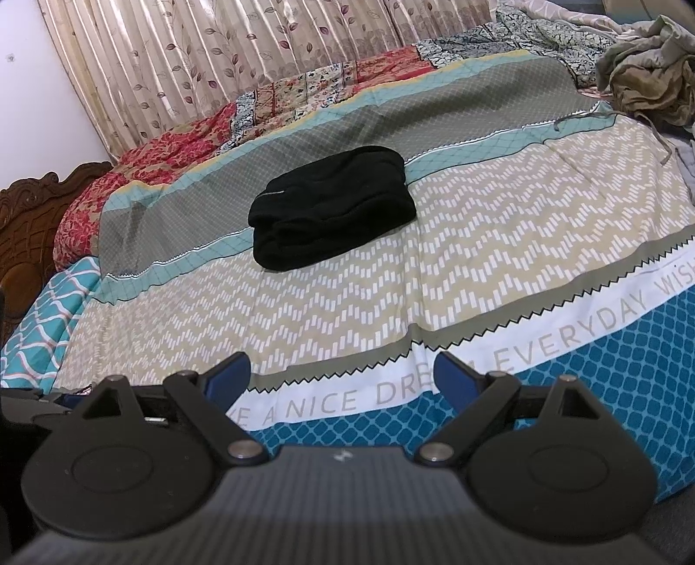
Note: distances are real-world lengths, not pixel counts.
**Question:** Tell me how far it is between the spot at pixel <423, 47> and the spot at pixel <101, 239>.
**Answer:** about 1.248 metres

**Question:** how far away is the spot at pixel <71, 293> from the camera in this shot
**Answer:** about 0.663 metres

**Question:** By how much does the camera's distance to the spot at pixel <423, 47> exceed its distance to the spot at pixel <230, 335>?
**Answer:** about 0.541 metres

